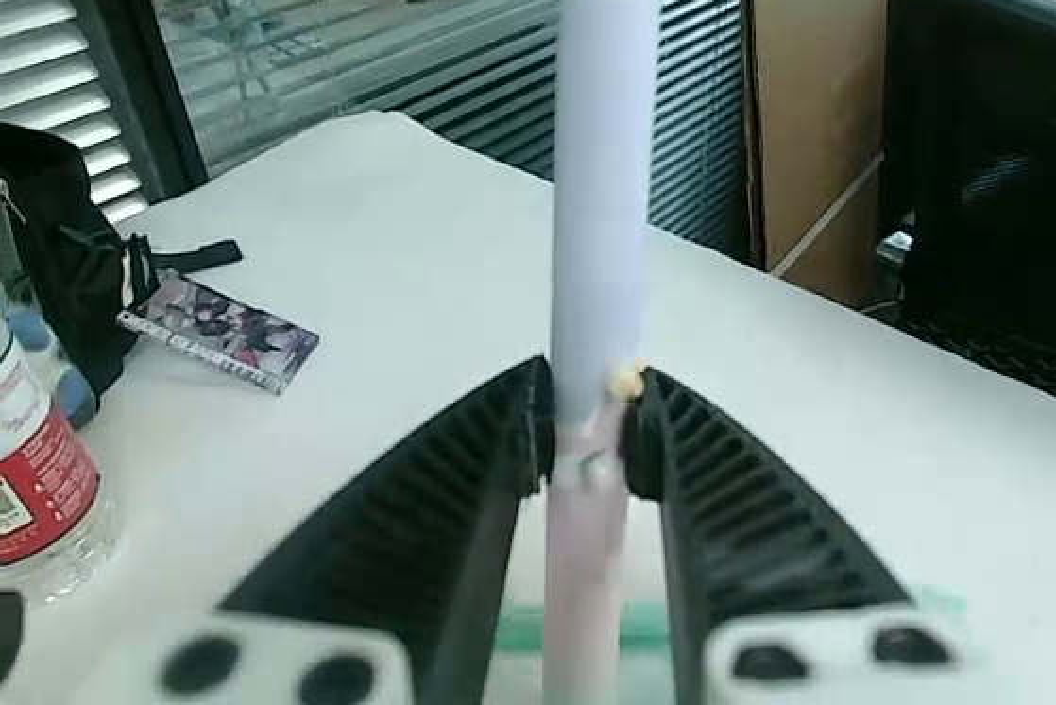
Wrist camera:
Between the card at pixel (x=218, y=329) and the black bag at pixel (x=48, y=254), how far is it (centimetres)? 10.0 centimetres
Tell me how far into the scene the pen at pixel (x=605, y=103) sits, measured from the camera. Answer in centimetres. That's 11.7 centimetres.
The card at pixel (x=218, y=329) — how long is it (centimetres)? 9.4 centimetres.
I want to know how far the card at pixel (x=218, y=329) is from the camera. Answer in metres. I'd estimate 0.497 metres.
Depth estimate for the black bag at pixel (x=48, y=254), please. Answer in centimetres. The depth is 42.3 centimetres.
